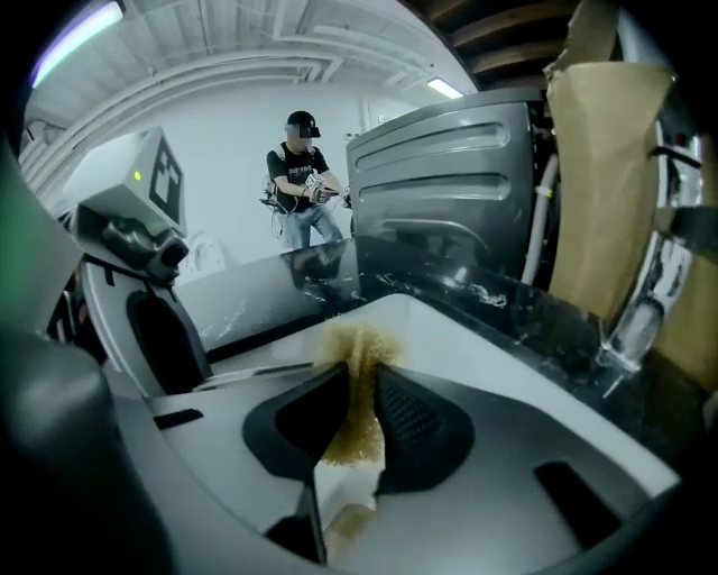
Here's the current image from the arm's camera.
I need to know which is nearer the camera, the surface at (377,336) or the surface at (405,238). Tell me briefly. The surface at (377,336) is closer.
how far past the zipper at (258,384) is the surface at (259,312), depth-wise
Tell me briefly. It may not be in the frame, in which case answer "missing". missing
How far back from the lens is the surface at (288,313)? Tell me briefly. The camera is 15.4cm from the surface at (288,313).
Check whether the camera can see a yellow-brown sponge. Yes
